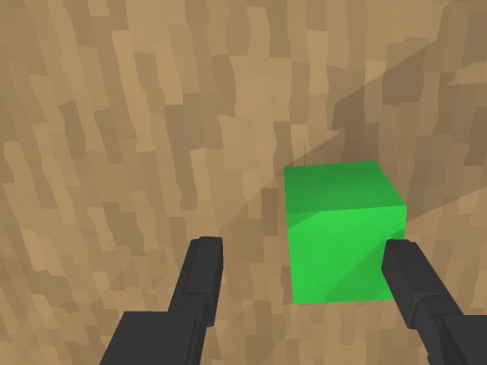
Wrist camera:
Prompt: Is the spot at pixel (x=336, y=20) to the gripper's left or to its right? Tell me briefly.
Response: Right, that's it.

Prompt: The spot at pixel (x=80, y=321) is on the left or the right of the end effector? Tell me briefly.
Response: Left!

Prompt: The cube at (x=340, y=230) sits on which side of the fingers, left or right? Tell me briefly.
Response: The cube at (x=340, y=230)? right.

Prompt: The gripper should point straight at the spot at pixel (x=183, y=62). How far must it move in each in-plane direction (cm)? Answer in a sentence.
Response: Go 5 centimeters to the left and 7 centimeters up.

